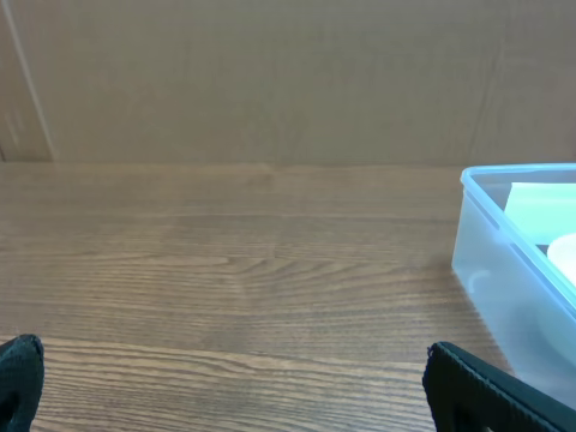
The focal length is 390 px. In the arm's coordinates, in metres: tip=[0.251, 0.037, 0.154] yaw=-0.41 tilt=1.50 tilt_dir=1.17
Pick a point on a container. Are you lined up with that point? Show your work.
Container: pixel (531, 203)
Going straight down, the gripper lands: below the image
Error right in the image ≈ 0.254 m
Error up in the image ≈ 0.236 m
Image right, in the arm's axes = (cos(yaw), sin(yaw)) = (cos(-0.41), sin(-0.41)) = (0.917, -0.399)
Image up, in the arm's axes = (-sin(yaw), cos(yaw)) = (0.399, 0.917)
Move = error right × image right + error up × image up = 0.254 × (0.917, -0.399) + 0.236 × (0.399, 0.917) = (0.327, 0.115) m
Target = tip + move = (0.251, 0.037) + (0.327, 0.115) = (0.578, 0.152) m
Distance to move = √(0.327² + 0.115²) = 0.347 m
Lined up (within 0.02 m)? 0.347 ≥ 0.02, so no
